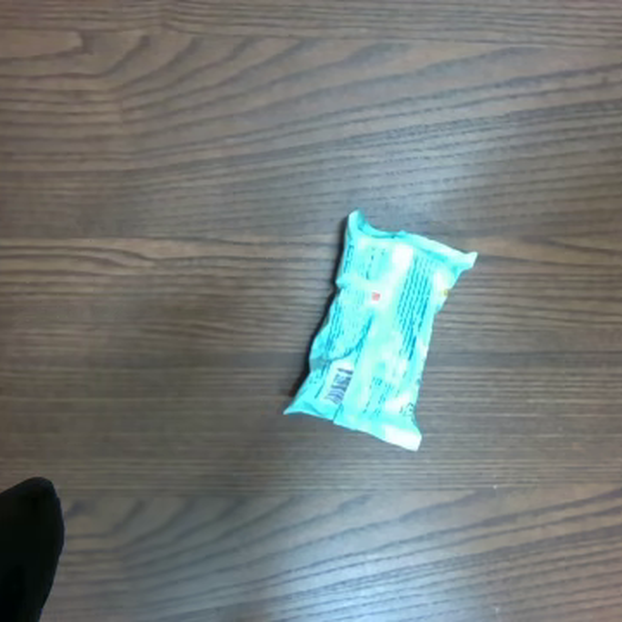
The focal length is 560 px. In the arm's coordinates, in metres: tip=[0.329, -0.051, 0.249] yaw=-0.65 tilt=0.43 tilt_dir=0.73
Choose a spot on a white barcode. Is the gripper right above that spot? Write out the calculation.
White barcode: at (341, 379)
Spot straight below the gripper: (308, 355)
Gap right in the picture ≈ 0.018 m
Gap up in the picture ≈ -0.012 m
Picture right, in the arm's axes = (cos(yaw), sin(yaw)) = (cos(-0.65), sin(-0.65)) = (0.796, -0.605)
Picture up, in the arm's axes = (-sin(yaw), cos(yaw)) = (0.605, 0.796)
Move = gap right × picture right + gap up × picture up = 0.018 × (0.796, -0.605) + (-0.012) × (0.605, 0.796) = (0.007, -0.020) m
Goal = tip + move = (0.329, -0.051) + (0.007, -0.020) = (0.336, -0.071) m
Distance to move = √(0.007² + (-0.020)²) = 0.021 m
Lined up (within 0.02 m)? 0.021 ≥ 0.02, so no
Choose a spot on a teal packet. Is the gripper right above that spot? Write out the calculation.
Teal packet: at (399, 273)
Spot straight below the gripper: (308, 355)
Gap right in the picture ≈ 0.052 m
Gap up in the picture ≈ 0.049 m
Picture right, in the arm's axes = (cos(yaw), sin(yaw)) = (cos(-0.65), sin(-0.65)) = (0.796, -0.605)
Picture up, in the arm's axes = (-sin(yaw), cos(yaw)) = (0.605, 0.796)
Move = gap right × picture right + gap up × picture up = 0.052 × (0.796, -0.605) + 0.049 × (0.605, 0.796) = (0.071, 0.008) m
Goal = tip + move = (0.329, -0.051) + (0.071, 0.008) = (0.400, -0.043) m
Distance to move = √(0.071² + 0.008²) = 0.071 m
Lined up (within 0.02 m)? 0.071 ≥ 0.02, so no
